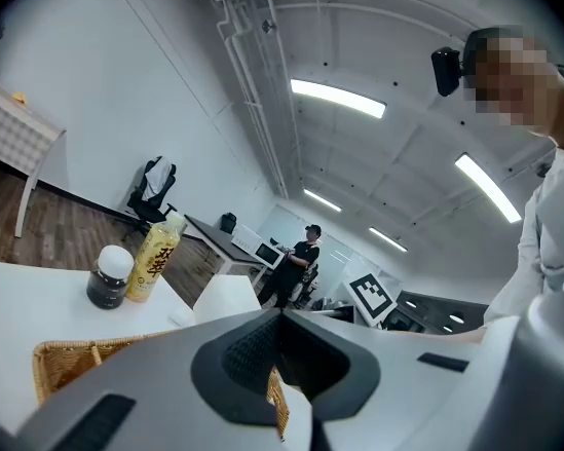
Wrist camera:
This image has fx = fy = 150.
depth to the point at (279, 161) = 14 ft
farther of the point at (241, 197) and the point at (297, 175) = the point at (297, 175)
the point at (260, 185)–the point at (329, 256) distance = 10 ft
